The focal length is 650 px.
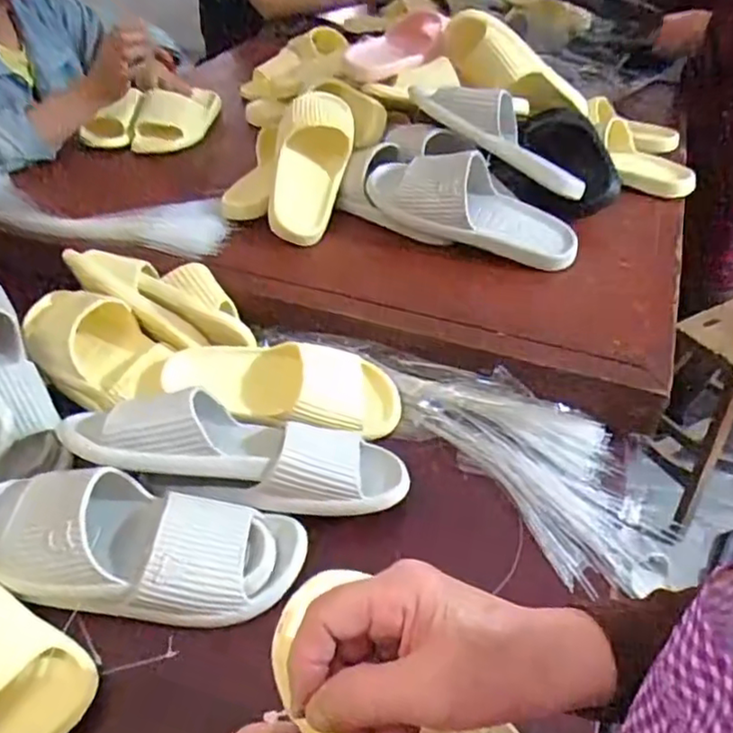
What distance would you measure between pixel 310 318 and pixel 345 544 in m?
0.270

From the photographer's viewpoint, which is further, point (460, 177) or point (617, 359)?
point (460, 177)

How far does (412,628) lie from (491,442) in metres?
0.441

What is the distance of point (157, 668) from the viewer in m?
0.525

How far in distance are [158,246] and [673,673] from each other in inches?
30.41

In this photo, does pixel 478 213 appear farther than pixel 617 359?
Yes

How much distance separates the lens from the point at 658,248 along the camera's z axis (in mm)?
866

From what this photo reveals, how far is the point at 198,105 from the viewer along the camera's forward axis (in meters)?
1.102

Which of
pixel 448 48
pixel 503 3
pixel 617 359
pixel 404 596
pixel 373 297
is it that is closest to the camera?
pixel 404 596

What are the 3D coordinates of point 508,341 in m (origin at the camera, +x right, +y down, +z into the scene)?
(0.155, -0.027, 0.707)

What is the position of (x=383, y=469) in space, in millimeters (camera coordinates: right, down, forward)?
(16, 102, 636)

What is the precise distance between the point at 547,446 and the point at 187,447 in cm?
36.7

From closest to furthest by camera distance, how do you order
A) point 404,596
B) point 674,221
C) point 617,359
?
point 404,596 → point 617,359 → point 674,221

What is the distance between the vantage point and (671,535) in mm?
1515

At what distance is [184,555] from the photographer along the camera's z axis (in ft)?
1.784

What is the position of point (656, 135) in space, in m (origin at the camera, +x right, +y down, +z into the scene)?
(0.472, -0.375, 1.050)

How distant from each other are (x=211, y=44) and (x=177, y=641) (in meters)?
2.011

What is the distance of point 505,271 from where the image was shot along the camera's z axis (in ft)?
2.693

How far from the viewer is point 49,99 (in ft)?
3.906

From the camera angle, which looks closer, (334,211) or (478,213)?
(478,213)

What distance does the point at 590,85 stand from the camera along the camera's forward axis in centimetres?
131.9

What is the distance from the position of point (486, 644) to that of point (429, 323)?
49.1 cm

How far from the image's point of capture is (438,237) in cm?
81.6
